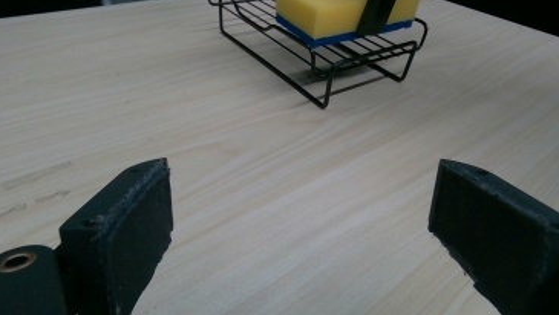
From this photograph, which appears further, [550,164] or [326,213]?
[550,164]

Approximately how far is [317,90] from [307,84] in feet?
0.05

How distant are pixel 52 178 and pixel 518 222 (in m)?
0.25

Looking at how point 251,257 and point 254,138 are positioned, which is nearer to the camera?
point 251,257

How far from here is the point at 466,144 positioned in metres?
0.28

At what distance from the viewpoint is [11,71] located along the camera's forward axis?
0.31 m

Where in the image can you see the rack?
(316, 60)

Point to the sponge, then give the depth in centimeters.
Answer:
(331, 2), 25.9 centimeters

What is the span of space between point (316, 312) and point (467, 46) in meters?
0.42

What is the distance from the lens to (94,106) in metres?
0.28

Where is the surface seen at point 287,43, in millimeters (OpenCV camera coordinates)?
(9, -137, 400)

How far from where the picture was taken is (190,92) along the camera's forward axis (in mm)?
305

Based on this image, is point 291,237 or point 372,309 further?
point 291,237

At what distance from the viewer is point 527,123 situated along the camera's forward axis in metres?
0.31

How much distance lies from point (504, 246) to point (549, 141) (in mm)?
282

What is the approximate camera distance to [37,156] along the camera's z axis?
23.0 cm

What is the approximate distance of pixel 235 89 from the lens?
0.32 m

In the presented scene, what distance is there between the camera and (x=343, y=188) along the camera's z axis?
0.23 m

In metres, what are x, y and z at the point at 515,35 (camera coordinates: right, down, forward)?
(0.335, -0.173, 0.475)
